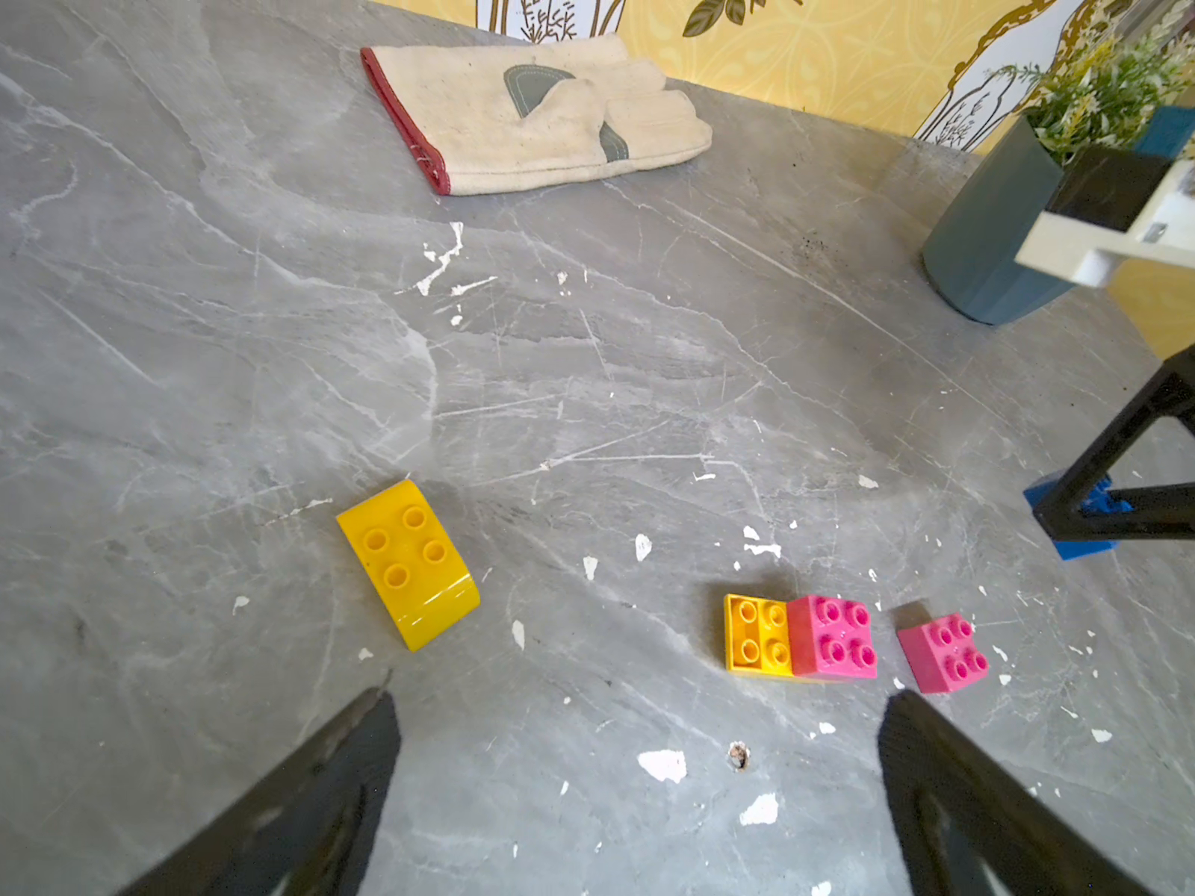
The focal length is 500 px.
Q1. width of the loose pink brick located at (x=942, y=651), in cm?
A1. about 3.6 centimetres

